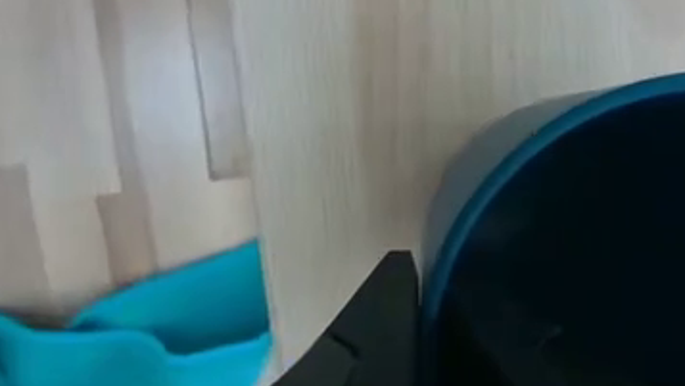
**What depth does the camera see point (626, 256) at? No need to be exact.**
0.13m

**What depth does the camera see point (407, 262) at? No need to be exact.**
0.10m

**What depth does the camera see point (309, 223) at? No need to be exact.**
0.18m

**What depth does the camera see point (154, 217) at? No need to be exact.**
0.32m

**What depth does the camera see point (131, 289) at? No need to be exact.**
0.33m

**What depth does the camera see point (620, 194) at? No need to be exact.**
0.13m

